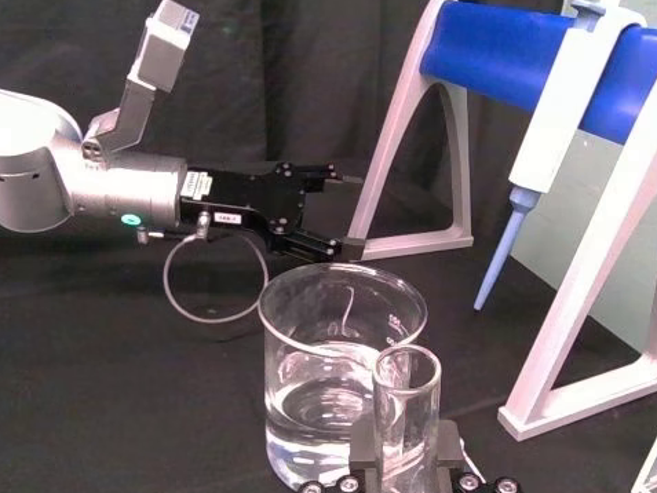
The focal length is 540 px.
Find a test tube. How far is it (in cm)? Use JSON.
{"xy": [408, 369], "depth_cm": 13.7}
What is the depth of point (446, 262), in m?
0.638
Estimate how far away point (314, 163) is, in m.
0.945
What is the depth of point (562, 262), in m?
0.994
